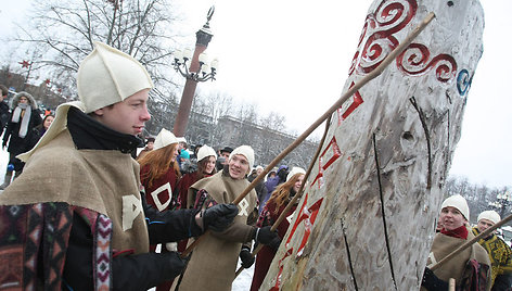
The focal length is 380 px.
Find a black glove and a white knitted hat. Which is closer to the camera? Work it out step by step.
Black glove: at (219, 216), depth ~ 176.1 cm
White knitted hat: at (110, 77), depth ~ 131.3 cm
Depths: 131.3 < 176.1
Closer to the camera: white knitted hat
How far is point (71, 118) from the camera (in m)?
1.267
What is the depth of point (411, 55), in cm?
123.6
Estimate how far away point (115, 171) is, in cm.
131.6
